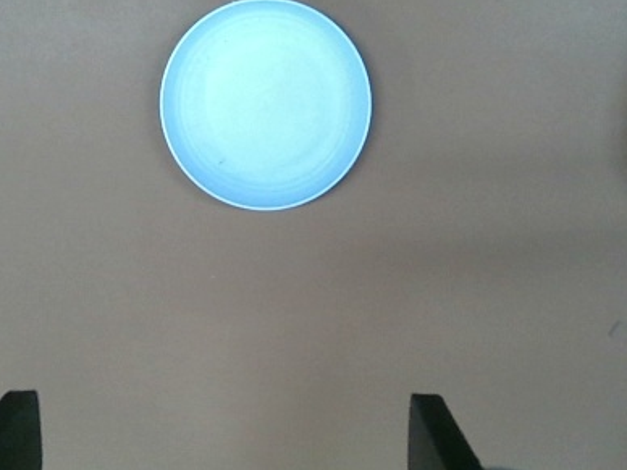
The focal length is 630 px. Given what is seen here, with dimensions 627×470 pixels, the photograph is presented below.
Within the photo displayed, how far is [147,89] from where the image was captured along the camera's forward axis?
1.934 feet

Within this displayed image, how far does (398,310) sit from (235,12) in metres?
0.337

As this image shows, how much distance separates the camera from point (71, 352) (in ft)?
2.150

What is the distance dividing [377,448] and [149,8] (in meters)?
0.510

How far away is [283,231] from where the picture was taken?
0.630 m

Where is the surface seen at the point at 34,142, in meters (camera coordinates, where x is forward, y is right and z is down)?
(0.598, -0.278, -0.091)

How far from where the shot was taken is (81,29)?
573 mm

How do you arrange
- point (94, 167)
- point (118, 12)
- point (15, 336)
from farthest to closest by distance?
point (15, 336) > point (94, 167) > point (118, 12)

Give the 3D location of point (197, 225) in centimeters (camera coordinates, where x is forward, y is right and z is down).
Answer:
(62.5, -11.7, -1.0)

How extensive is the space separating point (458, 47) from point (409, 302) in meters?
0.256

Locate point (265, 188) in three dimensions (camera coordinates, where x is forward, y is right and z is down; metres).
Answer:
(0.608, -0.047, -0.046)

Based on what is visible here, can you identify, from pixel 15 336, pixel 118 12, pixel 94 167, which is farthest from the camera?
pixel 15 336

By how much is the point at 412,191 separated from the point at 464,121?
0.083 meters

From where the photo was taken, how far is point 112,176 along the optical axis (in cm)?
61.0

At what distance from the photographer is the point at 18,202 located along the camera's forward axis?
2.010 ft

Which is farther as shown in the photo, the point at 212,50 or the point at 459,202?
the point at 459,202

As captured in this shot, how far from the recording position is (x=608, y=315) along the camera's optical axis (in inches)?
26.19

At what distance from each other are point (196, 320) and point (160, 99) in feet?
0.759

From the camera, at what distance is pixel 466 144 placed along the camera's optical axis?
61.6 centimetres

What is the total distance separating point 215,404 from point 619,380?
42.2 cm

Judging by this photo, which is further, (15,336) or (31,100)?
(15,336)

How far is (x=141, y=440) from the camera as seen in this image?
2.243 feet
